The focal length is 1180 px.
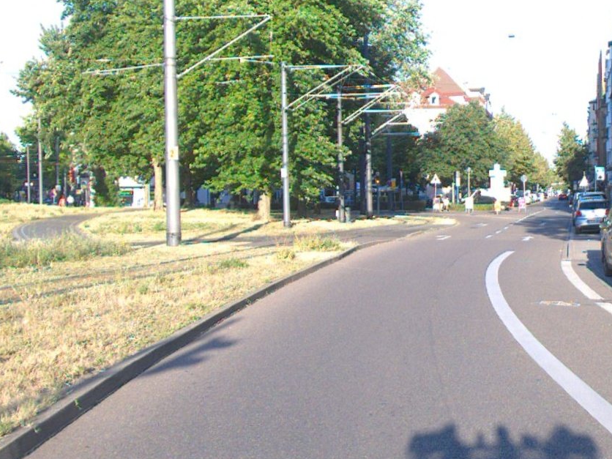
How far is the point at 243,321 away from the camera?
1514cm

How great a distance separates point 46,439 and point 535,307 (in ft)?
34.4

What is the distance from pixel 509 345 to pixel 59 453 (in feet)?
20.8

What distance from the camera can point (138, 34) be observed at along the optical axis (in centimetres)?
5725

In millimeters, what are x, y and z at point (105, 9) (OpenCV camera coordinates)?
(-10829, -11446, 66479)

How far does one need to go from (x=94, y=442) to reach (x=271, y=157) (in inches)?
1972

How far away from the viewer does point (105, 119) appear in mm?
67362

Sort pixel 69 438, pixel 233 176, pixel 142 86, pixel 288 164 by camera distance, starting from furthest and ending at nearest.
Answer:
pixel 142 86
pixel 233 176
pixel 288 164
pixel 69 438

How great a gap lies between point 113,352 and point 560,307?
26.3ft

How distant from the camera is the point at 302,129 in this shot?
56.5 meters

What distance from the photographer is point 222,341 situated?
13003mm

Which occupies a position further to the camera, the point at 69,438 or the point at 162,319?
the point at 162,319

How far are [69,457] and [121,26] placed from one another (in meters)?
60.4

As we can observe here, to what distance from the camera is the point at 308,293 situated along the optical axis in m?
19.4

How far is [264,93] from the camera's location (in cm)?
5622

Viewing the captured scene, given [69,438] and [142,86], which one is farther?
[142,86]

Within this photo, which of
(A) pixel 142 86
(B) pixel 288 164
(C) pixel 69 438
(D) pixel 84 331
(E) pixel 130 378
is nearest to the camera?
(C) pixel 69 438

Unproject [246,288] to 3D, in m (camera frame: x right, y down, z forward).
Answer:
(-0.91, 0.87, 18.81)

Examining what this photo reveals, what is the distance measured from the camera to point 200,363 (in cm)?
1125

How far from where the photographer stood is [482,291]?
64.7 feet

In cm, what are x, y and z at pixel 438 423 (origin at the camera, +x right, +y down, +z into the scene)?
(93, 130, 826)

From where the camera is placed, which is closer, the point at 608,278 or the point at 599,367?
the point at 599,367

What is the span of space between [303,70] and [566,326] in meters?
42.5
